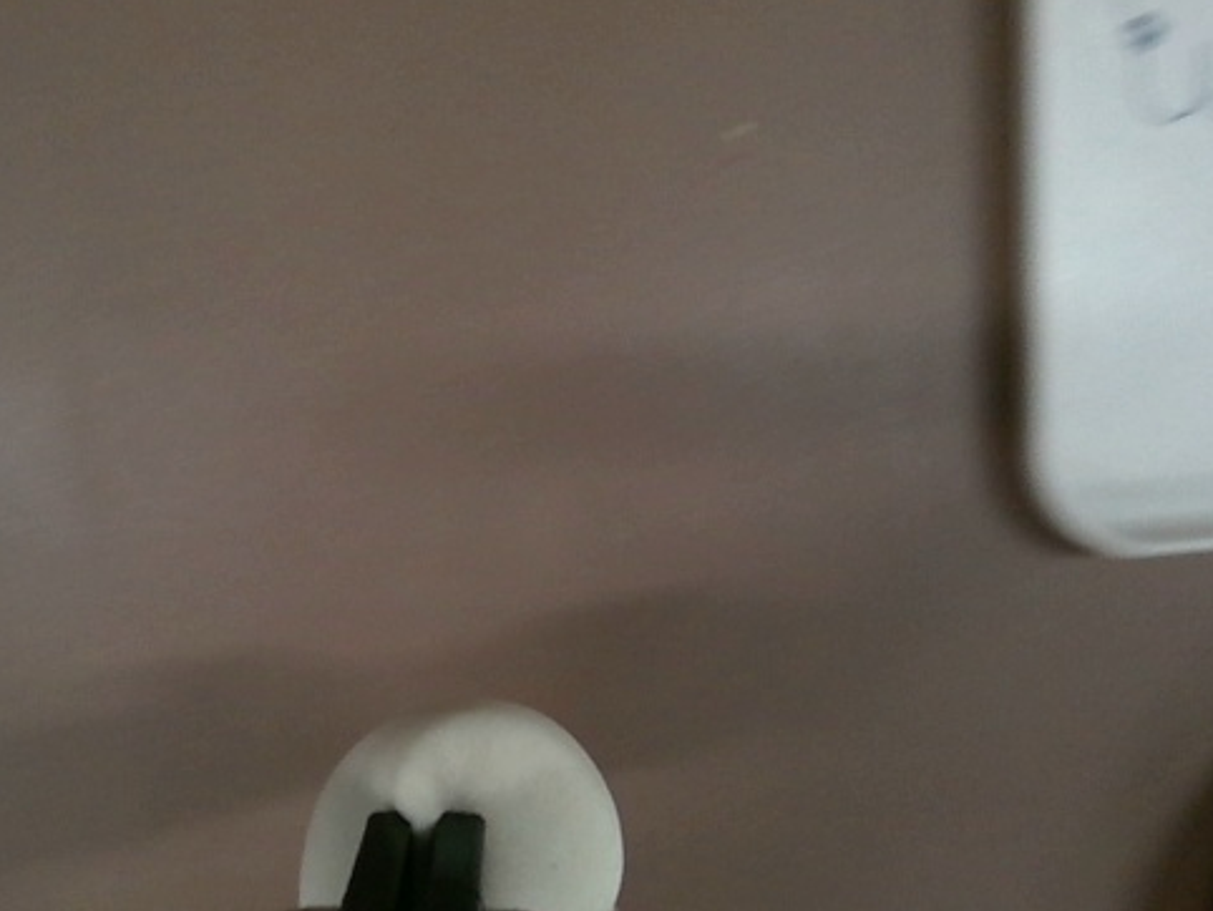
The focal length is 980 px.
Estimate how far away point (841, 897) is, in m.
0.29
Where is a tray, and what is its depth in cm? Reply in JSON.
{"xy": [1153, 230], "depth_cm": 26.8}
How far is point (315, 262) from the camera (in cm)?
25.3
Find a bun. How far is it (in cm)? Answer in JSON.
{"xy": [512, 796], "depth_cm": 17.5}
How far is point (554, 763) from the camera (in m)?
0.18
